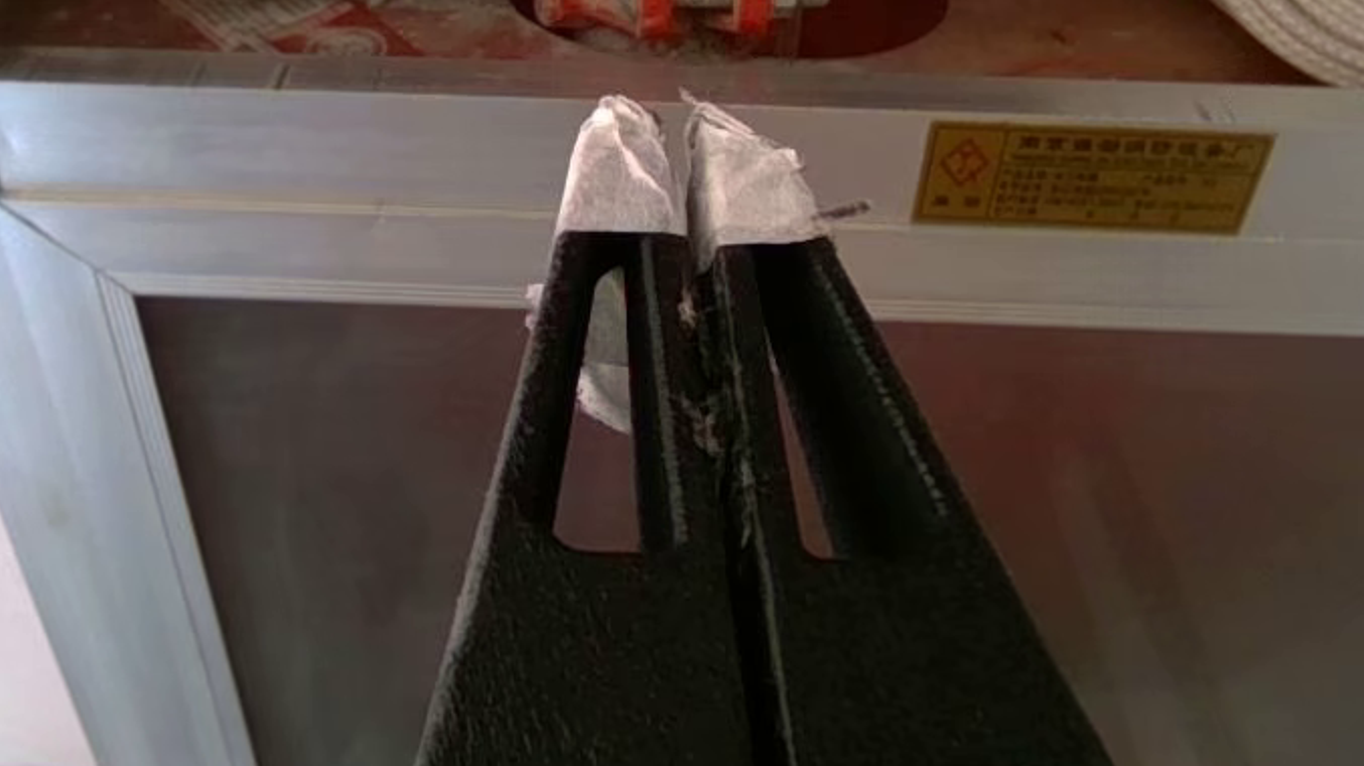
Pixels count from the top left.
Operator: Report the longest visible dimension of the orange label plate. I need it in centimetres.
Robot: 9.4 centimetres
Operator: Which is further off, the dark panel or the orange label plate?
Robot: The dark panel
